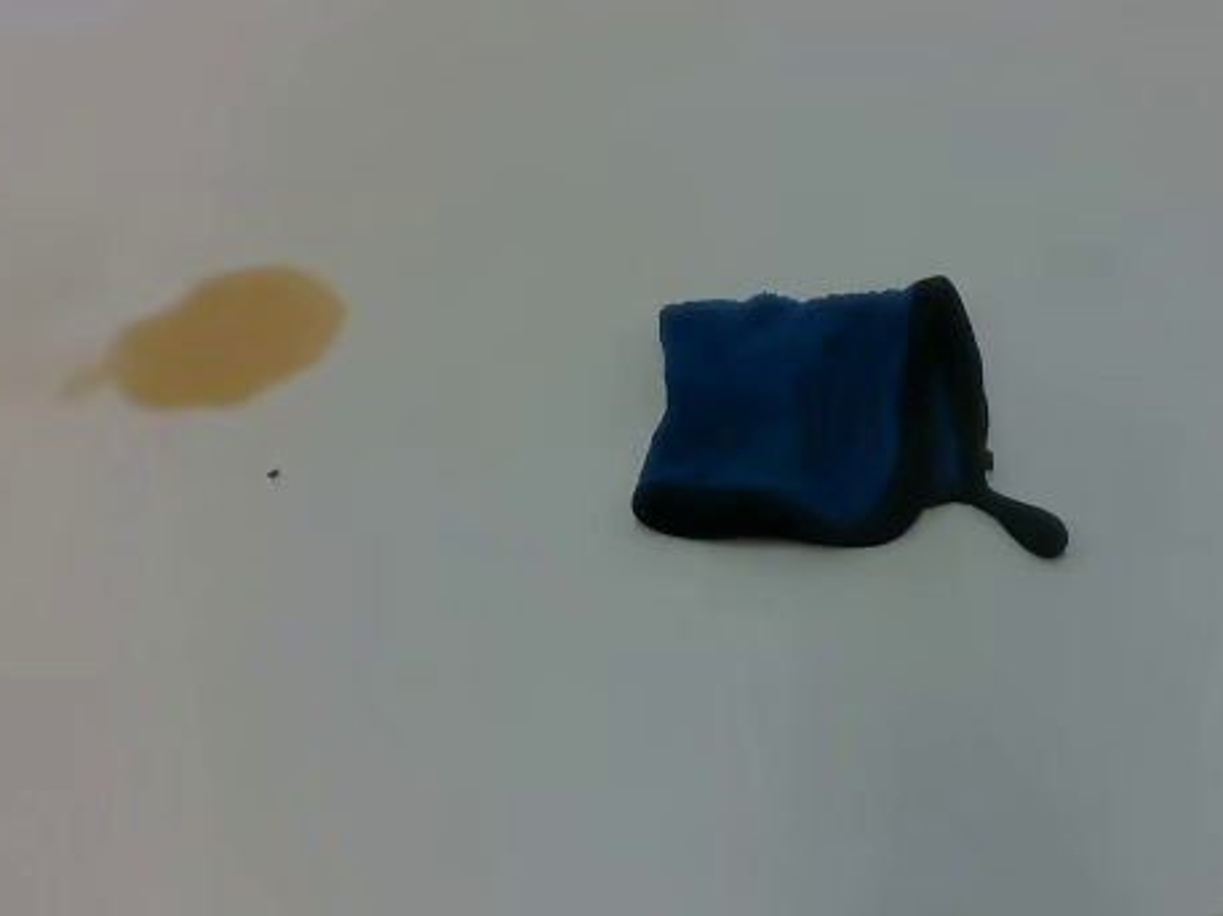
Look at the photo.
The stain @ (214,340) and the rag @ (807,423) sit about 23.2 centimetres from each other.
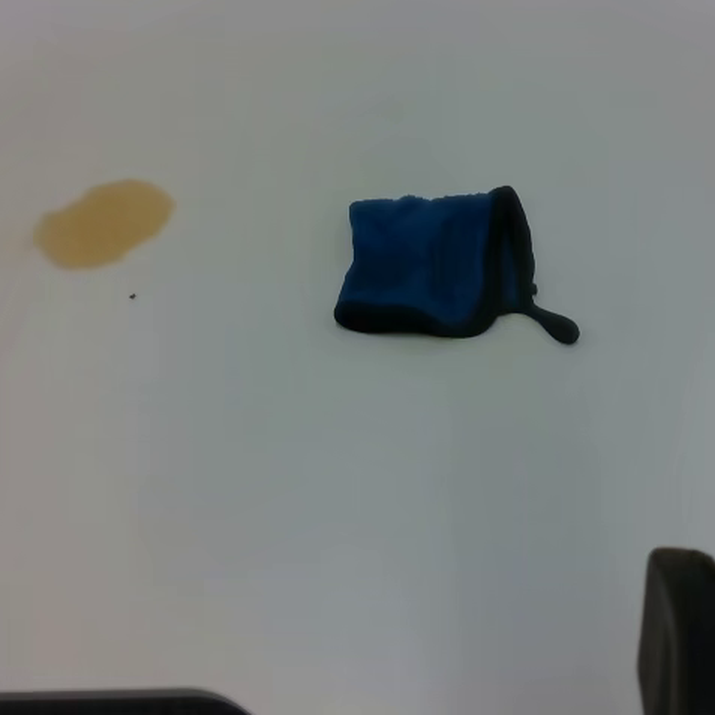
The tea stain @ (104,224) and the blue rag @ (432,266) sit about 22.7 centimetres from each other.
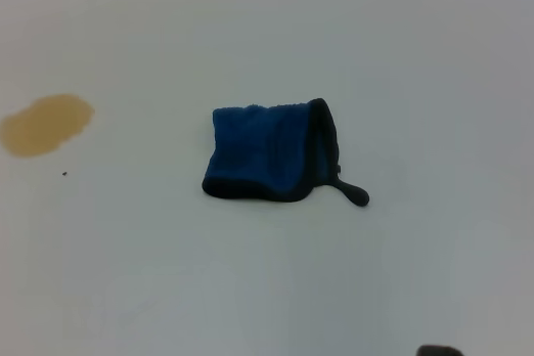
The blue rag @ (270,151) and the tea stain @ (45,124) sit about 22.8 centimetres from each other.
